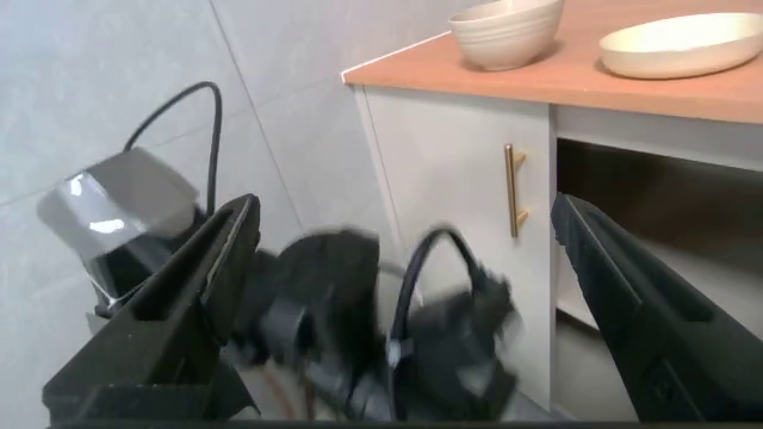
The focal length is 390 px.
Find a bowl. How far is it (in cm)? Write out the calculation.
Pixel: (504, 30)
Edge pixels: (453, 35), (553, 35)
Apparent size = 553 - 453 = 100 px
True size ~ 12.2 cm
Depth = focal length * true size / apparent size = 390 * 12.2 / 100 = 47.6 cm
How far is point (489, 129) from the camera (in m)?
0.53
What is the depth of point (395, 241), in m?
0.94
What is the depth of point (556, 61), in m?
0.51
